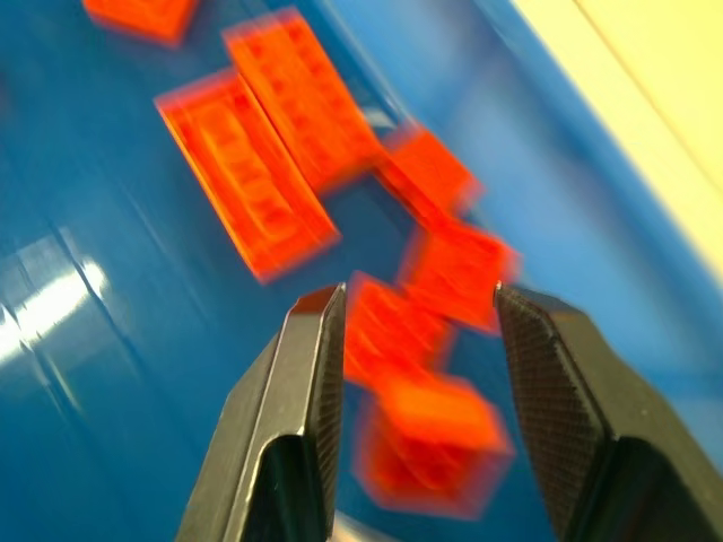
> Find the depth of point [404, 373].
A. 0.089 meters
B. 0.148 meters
B.
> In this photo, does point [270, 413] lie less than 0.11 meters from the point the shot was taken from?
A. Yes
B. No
A.
